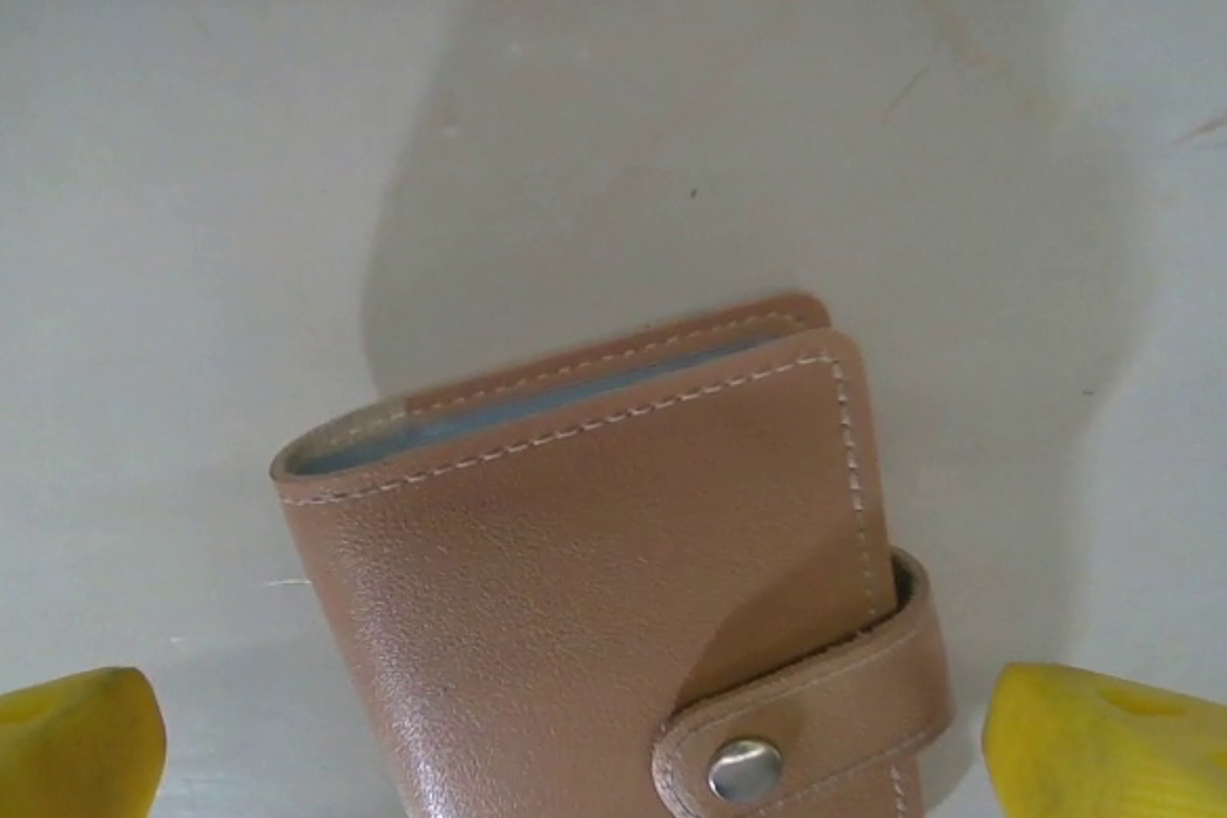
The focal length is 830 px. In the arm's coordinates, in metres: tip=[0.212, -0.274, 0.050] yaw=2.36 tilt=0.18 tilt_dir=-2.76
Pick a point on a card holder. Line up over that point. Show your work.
Card holder: at (636, 634)
Going straight down, the gripper lands at: (564, 663)
Gap right in the picture ≈ 0.009 m
Gap up in the picture ≈ 0.002 m
Picture right, in the arm's axes = (cos(yaw), sin(yaw)) = (cos(2.36), sin(2.36)) = (-0.710, 0.704)
Picture up, in the arm's axes = (-sin(yaw), cos(yaw)) = (-0.704, -0.710)
Move = gap right × picture right + gap up × picture up = 0.009 × (-0.710, 0.704) + 0.002 × (-0.704, -0.710) = (-0.008, 0.005) m
Goal = tip + move = (0.212, -0.274) + (-0.008, 0.005) = (0.204, -0.269) m
Length of the move = √((-0.008)² + 0.005²) = 0.009 m
Lined up before the move (within 0.02 m)? 0.009 < 0.02, so yes
